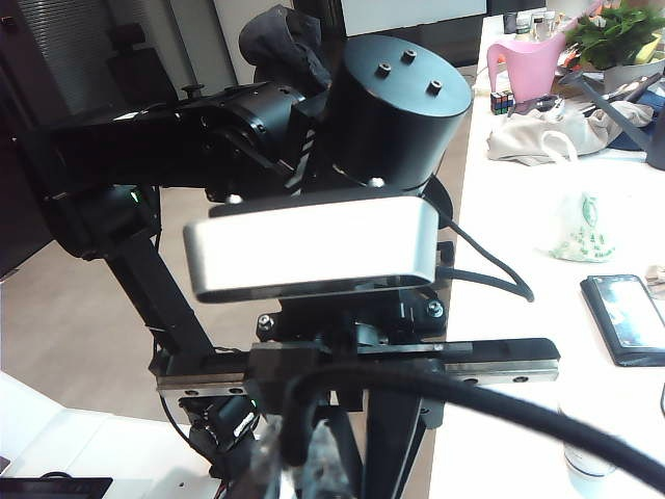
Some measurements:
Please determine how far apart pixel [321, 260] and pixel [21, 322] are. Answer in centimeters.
293.8 centimeters
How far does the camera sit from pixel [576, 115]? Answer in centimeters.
117.0 centimeters
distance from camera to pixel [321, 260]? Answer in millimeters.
130 millimeters
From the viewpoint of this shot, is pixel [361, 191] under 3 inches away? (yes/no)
No
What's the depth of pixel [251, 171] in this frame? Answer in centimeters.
25.5 centimeters
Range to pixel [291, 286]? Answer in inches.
5.2 inches
